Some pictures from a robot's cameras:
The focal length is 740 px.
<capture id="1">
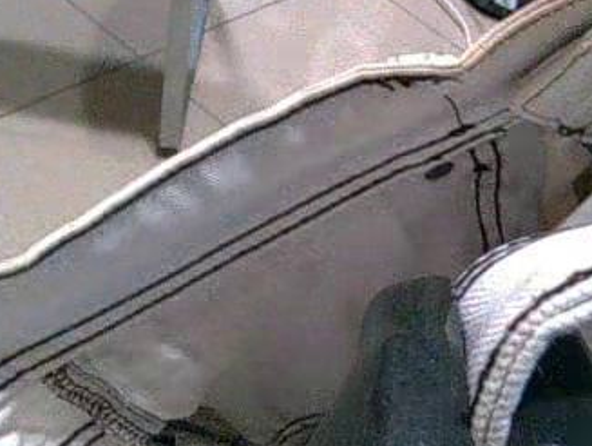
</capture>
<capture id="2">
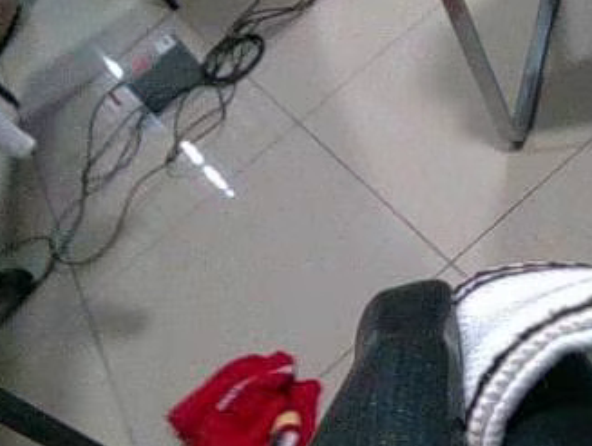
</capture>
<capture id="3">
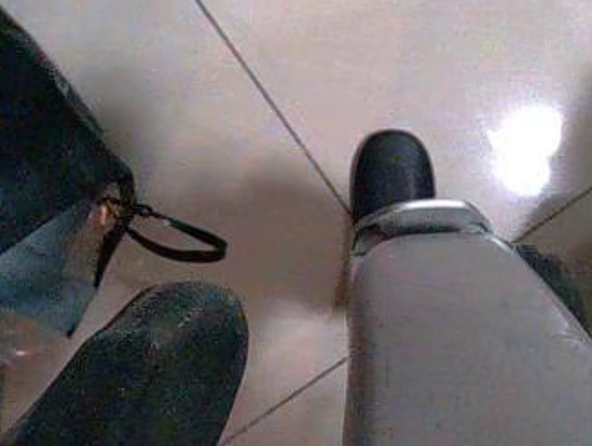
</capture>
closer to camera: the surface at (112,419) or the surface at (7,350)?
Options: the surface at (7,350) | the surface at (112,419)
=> the surface at (112,419)
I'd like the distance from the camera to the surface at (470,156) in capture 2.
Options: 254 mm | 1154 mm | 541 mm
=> 1154 mm
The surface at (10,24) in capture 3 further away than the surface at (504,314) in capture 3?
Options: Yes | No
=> Yes
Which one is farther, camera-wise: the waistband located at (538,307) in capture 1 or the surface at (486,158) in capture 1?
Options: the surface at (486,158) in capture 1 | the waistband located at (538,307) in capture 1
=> the surface at (486,158) in capture 1
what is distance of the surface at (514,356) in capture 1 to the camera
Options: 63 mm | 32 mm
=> 63 mm
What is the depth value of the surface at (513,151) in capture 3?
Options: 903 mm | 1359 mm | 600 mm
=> 600 mm
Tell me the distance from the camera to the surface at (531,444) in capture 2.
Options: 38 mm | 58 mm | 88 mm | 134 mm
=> 58 mm
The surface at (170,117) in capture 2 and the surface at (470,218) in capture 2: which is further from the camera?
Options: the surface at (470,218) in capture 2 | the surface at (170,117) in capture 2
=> the surface at (170,117) in capture 2
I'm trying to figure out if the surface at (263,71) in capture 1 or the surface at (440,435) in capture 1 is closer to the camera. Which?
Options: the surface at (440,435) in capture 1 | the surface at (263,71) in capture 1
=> the surface at (440,435) in capture 1
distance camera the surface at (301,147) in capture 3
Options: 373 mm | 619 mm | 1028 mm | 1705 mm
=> 619 mm
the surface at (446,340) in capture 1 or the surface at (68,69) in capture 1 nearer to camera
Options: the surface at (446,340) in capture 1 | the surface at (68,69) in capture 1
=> the surface at (446,340) in capture 1
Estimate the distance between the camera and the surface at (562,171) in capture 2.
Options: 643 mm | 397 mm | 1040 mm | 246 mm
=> 1040 mm
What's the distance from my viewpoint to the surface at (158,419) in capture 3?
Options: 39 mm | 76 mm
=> 76 mm
